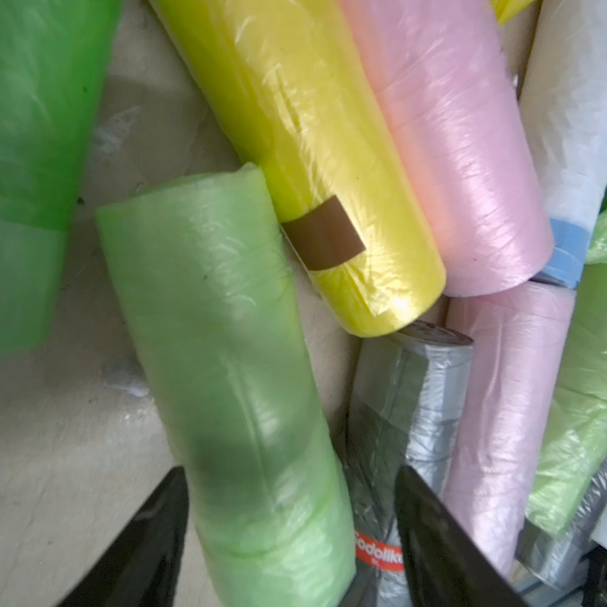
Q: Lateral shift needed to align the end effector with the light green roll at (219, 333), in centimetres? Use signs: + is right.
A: -1.8
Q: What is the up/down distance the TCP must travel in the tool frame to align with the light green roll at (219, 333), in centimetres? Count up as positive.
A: 3.8
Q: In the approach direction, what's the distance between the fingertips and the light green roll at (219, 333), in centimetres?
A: 0.9
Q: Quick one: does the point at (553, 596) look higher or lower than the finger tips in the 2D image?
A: lower
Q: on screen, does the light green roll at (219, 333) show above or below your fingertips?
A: above
